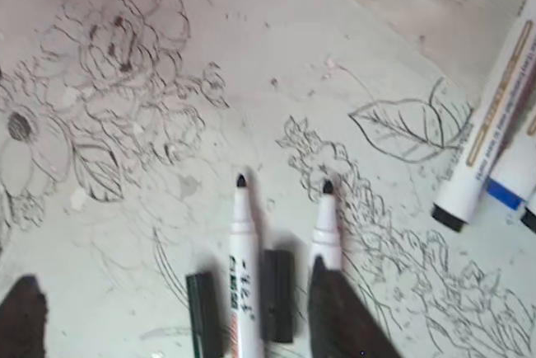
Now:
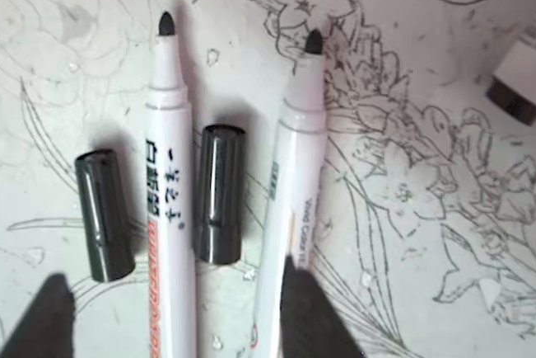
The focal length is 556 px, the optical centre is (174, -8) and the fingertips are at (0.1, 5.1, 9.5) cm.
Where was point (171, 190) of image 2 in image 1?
[245, 290]
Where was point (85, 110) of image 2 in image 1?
[192, 245]
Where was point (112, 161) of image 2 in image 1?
[209, 280]
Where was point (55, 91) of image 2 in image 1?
[174, 234]
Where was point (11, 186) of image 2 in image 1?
[143, 304]
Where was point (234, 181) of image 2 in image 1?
[286, 289]
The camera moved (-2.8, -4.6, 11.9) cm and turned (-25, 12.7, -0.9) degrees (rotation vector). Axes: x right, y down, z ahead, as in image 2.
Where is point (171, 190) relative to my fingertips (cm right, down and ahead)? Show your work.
Same point in image 1: (245, 290)
Lens distortion: small, but non-square pixels can throw off triangulation
Estimated depth ≈ 15.8 cm
Right of the camera ≈ -0.1 cm
Down from the camera ≈ 5.3 cm
From the fingertips = (right, down, depth) - fingertips = (-0.1, 5.3, 15.8) - (0.1, 5.1, 9.5) = (-0.2, 0.2, 6.3) cm
Between the fingers? no
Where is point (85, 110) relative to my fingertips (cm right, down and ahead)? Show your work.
Same point in image 1: (192, 245)
Lens distortion: small, but non-square pixels can throw off triangulation
Estimated depth ≈ 17.8 cm
Right of the camera ≈ -2.9 cm
Down from the camera ≈ 3.5 cm
From the fingertips = (right, down, depth) - fingertips = (-2.9, 3.5, 17.8) - (0.1, 5.1, 9.5) = (-3.0, -1.6, 8.3) cm
Between the fingers? no
